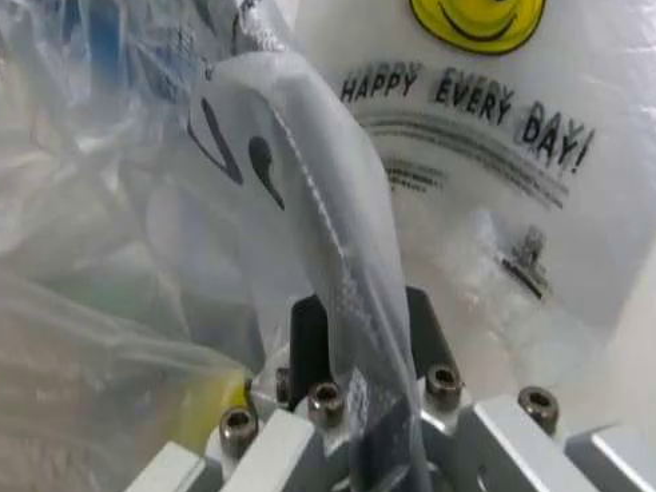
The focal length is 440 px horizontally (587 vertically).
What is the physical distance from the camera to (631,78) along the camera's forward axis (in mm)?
252

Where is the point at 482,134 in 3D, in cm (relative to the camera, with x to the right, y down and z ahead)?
(11.9, -6.4, 34.5)

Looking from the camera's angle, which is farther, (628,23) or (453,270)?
(453,270)

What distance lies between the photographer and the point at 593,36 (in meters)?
0.268

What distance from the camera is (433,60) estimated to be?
356 mm

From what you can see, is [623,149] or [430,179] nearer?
[623,149]

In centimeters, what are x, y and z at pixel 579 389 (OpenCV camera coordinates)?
(23.2, 10.0, 40.7)

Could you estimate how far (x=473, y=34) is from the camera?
33.7 cm

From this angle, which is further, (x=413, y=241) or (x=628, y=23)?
(x=413, y=241)

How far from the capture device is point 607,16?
262mm

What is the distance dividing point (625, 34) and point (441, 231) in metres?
0.167

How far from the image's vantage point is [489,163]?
1.126 ft

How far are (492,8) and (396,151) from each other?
10.7 centimetres

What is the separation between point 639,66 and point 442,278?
18.8 centimetres

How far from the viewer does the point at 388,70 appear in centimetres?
35.4

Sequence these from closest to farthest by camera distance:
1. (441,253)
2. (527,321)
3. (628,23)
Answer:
(628,23)
(527,321)
(441,253)

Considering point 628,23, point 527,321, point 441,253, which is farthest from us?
point 441,253

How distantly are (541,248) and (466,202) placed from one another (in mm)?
72

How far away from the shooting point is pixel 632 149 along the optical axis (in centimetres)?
25.1

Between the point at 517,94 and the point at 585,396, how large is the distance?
0.758ft

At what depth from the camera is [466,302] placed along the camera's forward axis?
36.5 centimetres

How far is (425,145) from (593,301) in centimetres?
15.9

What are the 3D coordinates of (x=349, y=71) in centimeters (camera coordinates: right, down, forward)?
(1.6, -9.9, 33.7)
